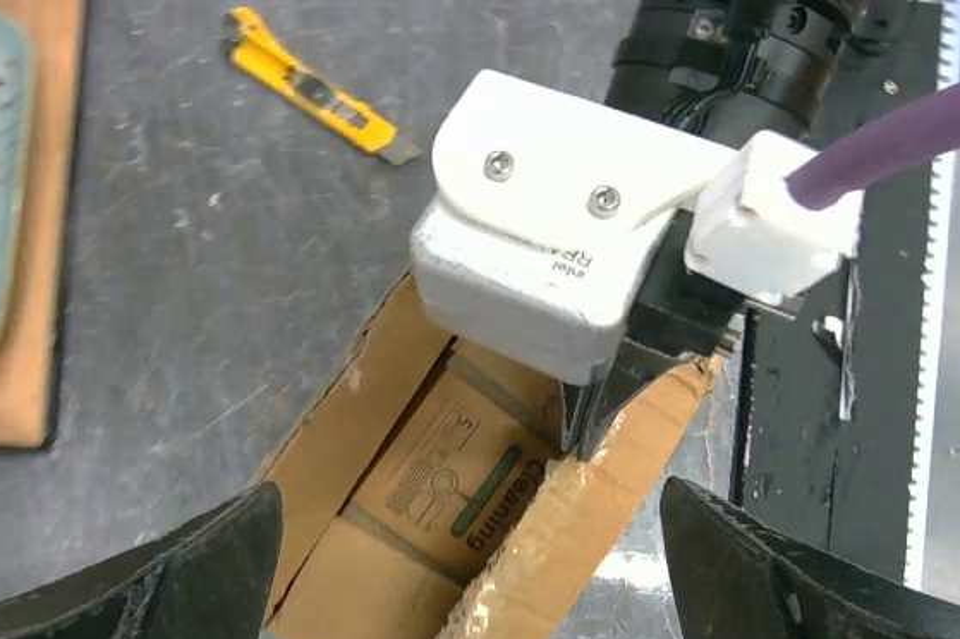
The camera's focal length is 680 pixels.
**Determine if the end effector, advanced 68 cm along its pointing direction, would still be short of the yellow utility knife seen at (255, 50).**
no

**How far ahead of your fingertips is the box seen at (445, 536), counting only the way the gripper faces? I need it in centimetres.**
Looks like 7.4 cm.

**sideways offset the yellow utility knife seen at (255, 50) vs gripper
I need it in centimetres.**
For the yellow utility knife seen at (255, 50): 13.9 cm left.

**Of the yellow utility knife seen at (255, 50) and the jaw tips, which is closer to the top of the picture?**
The yellow utility knife seen at (255, 50) is nearer the top of the picture than the jaw tips.

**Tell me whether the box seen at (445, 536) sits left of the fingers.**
yes

